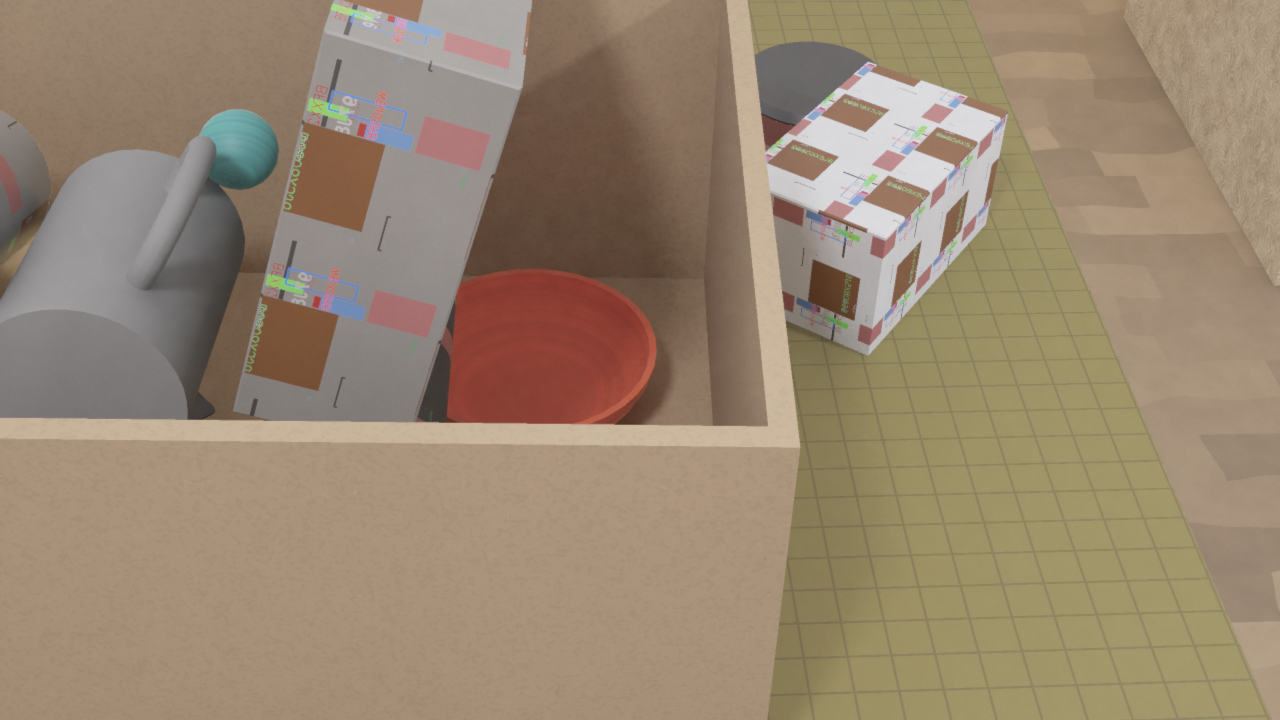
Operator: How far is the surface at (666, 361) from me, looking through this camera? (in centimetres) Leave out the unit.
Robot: 76.0
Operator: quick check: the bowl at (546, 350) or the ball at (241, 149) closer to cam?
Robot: ball
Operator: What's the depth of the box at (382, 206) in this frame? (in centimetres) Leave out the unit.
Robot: 51.0
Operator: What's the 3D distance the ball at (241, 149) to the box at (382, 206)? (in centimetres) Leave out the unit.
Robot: 15.3
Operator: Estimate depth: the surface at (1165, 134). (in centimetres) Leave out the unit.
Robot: 204.7
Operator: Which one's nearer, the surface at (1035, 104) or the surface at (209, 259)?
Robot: surface at (209, 259)
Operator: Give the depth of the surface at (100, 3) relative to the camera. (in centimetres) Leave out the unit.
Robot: 70.6
